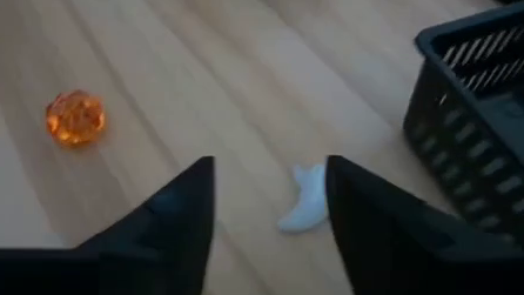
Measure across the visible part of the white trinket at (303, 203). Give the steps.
True size ≈ 2.6 cm
Opposite edges: (303, 168), (303, 230)
Size in pixels = 230 − 168 = 62 px
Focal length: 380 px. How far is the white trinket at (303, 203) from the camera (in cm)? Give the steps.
Distance from the camera = focal length × true size / size in pixels = 380 × 2.6 / 62 = 15.9 cm
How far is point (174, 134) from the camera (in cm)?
16.8
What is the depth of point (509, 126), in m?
0.185
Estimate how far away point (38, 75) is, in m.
0.179
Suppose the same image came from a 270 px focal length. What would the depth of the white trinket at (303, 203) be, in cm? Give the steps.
Distance from the camera = focal length × true size / size in pixels = 270 × 2.6 / 62 = 11.3 cm
